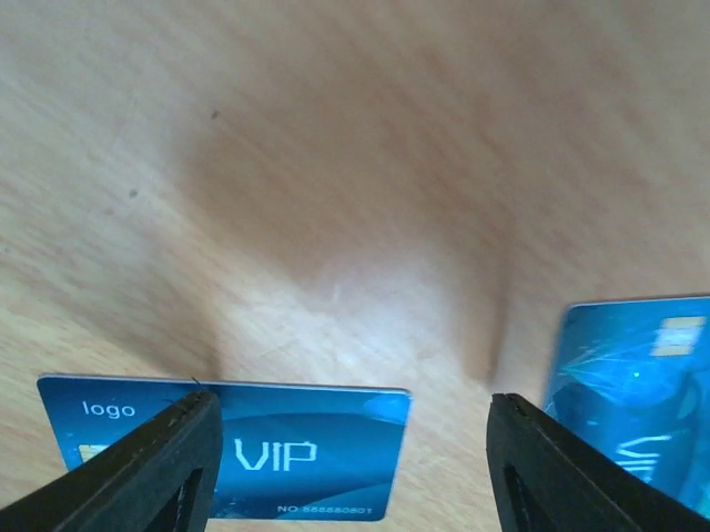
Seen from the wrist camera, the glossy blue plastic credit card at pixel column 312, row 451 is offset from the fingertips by 11 millimetres left.
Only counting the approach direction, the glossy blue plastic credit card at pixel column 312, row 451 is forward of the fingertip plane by 8 millimetres.
